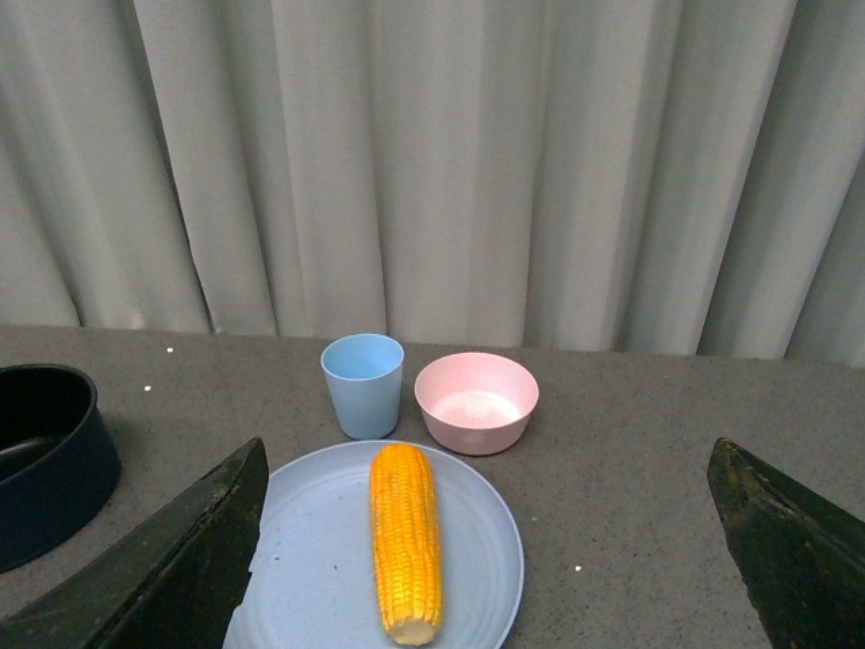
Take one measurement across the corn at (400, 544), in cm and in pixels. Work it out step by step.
Physical span ≈ 4.7 cm
Edges: (373, 547), (439, 542)
Span in the image = √((439 - 373)² + (547 - 542)²) = 66 px
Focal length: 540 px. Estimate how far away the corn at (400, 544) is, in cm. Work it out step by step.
Depth = focal length × physical span / span in the image = 540 × 4.7 / 66 = 38.5 cm
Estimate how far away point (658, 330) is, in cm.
67.9
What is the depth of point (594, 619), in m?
0.372
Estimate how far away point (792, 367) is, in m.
0.638
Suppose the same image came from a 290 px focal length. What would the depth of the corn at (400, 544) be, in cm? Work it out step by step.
Depth = focal length × physical span / span in the image = 290 × 4.7 / 66 = 20.7 cm
